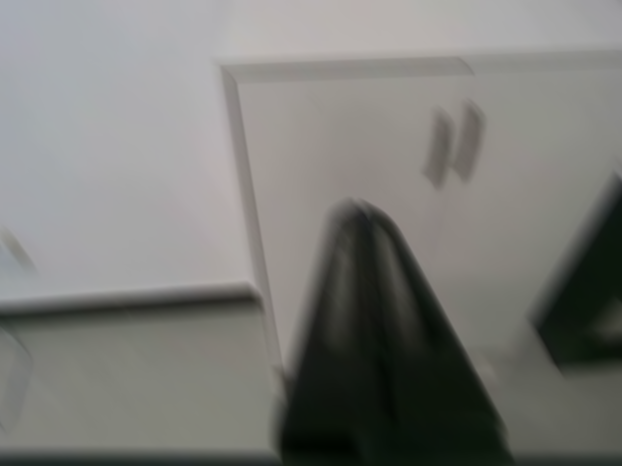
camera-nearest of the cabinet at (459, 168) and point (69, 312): cabinet at (459, 168)
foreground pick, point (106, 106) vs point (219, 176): point (106, 106)
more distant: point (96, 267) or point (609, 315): point (96, 267)
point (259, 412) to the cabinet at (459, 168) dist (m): 0.798
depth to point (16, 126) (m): 0.823
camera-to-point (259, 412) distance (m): 1.063
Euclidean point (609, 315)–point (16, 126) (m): 1.283
